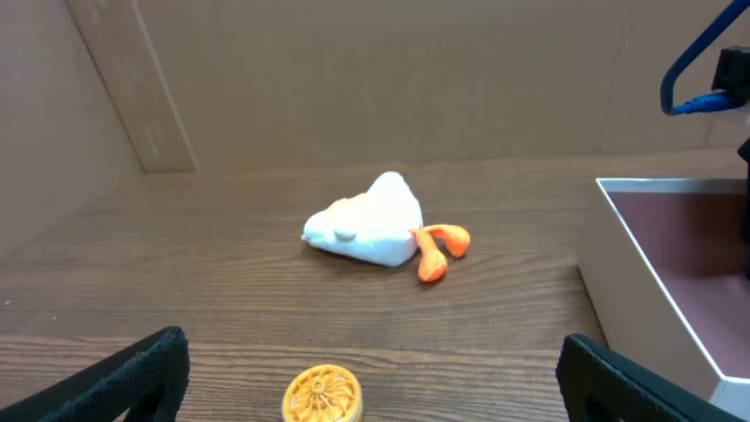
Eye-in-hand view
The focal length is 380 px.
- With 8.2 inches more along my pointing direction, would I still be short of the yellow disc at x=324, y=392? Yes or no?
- No
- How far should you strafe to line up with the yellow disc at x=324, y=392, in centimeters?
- Left by 3.4 centimeters
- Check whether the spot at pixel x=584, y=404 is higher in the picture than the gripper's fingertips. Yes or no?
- No
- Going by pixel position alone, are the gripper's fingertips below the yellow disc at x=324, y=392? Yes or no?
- No
